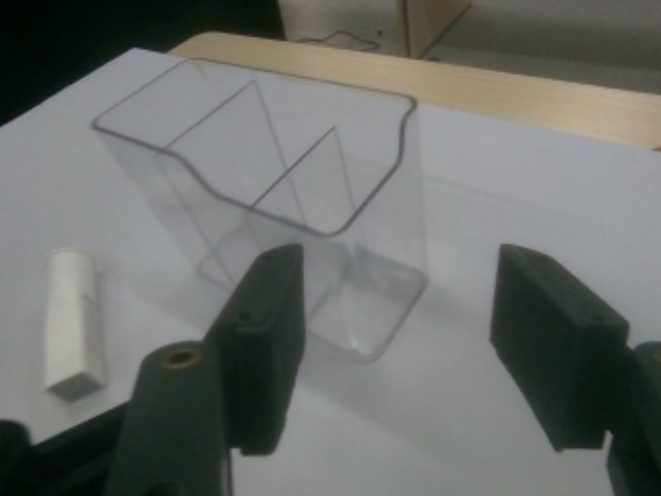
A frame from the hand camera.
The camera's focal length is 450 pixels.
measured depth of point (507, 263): 9.0 cm
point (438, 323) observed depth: 21.3 cm
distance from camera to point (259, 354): 7.0 cm
